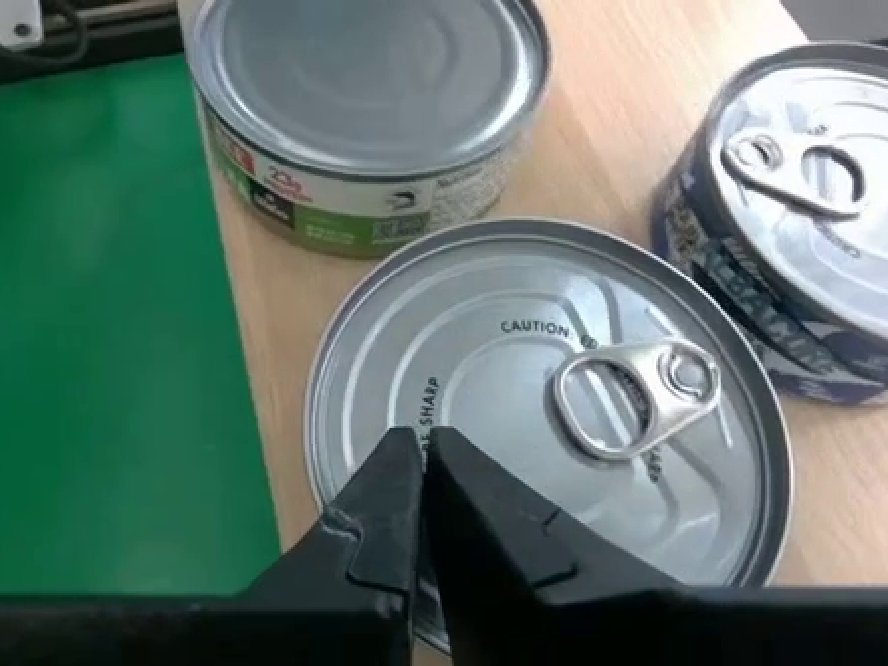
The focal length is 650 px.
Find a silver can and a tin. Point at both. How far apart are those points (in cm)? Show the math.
Silver can: at (371, 98), depth ≈ 14.4 cm
Tin: at (831, 207), depth ≈ 13.6 cm
Difference in the image plane ≈ 10.1 cm
Depth difference = 14.4 - 13.6 = 0.8 cm
Distance = √(difference in the image plane² + depth difference²) = √(10.1² + 0.8²) = 10.1 cm
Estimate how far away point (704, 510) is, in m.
0.112
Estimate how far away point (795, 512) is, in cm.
14.1
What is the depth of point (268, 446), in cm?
14.2
